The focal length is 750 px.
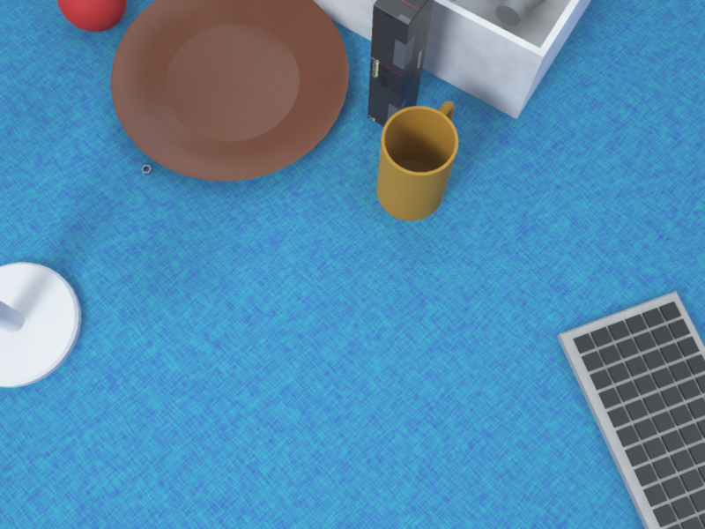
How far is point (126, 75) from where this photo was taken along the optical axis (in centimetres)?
83.1

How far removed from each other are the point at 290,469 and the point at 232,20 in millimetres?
505

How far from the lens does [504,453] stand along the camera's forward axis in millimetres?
724

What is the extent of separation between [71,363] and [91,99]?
298 mm

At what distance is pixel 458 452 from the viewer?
2.376 feet

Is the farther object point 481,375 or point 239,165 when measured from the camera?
point 239,165

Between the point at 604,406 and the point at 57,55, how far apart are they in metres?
0.701

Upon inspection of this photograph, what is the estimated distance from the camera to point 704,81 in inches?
33.58

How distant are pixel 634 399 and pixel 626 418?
2.1 cm

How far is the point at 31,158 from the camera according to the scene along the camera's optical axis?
0.818 meters

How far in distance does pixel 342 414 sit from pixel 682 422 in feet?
1.064

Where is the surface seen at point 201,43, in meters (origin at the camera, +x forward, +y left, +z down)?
(0.860, 0.172, -0.252)

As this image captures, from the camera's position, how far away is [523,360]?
752mm

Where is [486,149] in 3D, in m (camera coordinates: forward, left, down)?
(0.825, -0.146, -0.126)

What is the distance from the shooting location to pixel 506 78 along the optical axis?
30.89 inches

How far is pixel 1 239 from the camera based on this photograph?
31.05 inches

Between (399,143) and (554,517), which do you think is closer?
(554,517)

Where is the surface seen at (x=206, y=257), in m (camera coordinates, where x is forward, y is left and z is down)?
(0.784, 0.152, -0.007)

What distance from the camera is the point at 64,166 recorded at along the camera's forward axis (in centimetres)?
81.5

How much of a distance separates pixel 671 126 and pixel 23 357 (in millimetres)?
724
